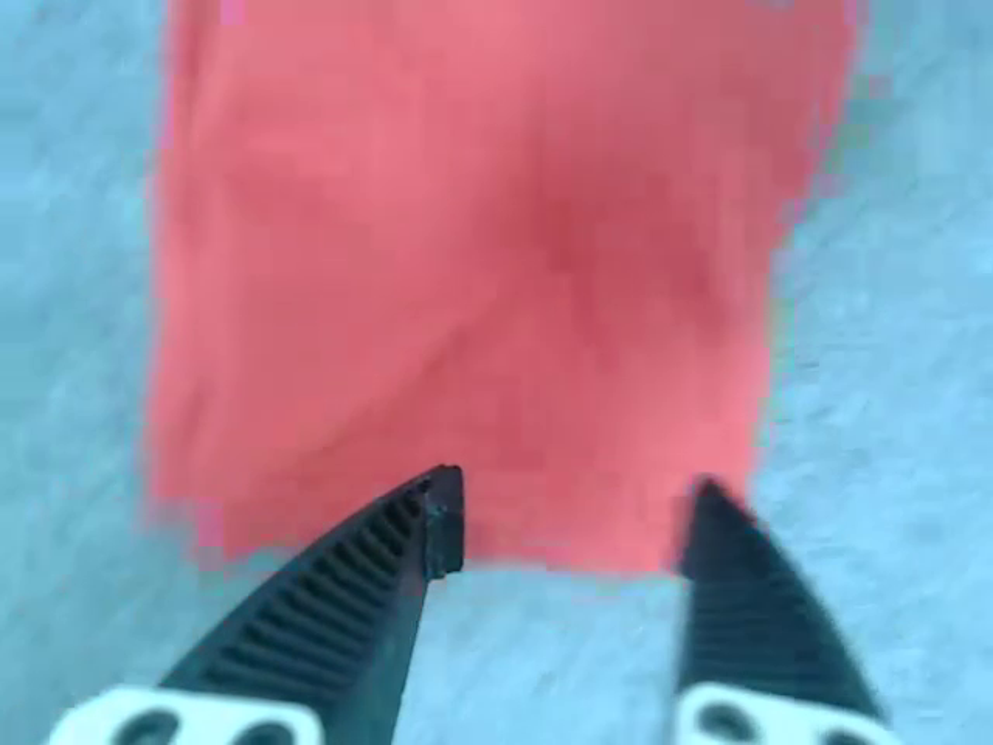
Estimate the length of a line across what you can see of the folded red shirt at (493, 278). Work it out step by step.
True size ≈ 16.6 cm
Edges: (153, 268), (767, 287)
Size in the image = √((767 - 153)² + (287 - 268)²) = 614 px
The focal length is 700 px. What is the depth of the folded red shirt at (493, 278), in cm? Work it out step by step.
Depth = focal length · true size / size in the image = 700 · 16.6 / 614 = 18.9 cm
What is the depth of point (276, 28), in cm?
16.8
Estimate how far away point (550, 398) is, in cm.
20.1
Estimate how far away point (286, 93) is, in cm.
17.2
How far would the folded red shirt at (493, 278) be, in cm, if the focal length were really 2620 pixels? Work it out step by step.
Depth = focal length · true size / size in the image = 2620 · 16.6 / 614 = 70.8 cm
